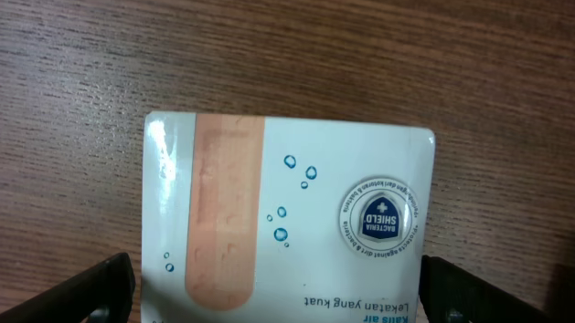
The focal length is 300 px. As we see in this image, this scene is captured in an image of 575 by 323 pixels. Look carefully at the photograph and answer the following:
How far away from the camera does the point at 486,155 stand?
117 millimetres

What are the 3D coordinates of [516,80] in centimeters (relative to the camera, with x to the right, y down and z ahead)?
(9.0, -3.2, 11.6)

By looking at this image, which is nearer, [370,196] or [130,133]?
[370,196]

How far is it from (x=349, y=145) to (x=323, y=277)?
37 millimetres

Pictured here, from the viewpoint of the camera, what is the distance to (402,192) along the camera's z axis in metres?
0.080

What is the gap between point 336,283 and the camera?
3.19 inches

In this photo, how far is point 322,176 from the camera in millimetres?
81

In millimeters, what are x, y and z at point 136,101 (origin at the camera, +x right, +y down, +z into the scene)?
(-60, -24, 117)

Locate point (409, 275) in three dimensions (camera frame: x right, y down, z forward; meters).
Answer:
(0.033, 0.031, 0.081)

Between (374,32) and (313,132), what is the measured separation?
61 millimetres

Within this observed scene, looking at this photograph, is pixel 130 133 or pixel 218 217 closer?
pixel 218 217

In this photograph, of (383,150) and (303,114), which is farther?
(303,114)

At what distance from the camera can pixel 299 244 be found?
8.1 cm

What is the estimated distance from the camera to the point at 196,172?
81 mm

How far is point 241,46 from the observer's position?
0.116 metres

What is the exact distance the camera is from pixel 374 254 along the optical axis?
0.265ft

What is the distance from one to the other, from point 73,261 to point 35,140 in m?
0.052

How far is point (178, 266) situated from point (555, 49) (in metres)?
0.156

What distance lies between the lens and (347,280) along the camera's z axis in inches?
3.19

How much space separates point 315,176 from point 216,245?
0.109ft

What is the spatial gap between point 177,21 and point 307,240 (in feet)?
0.320
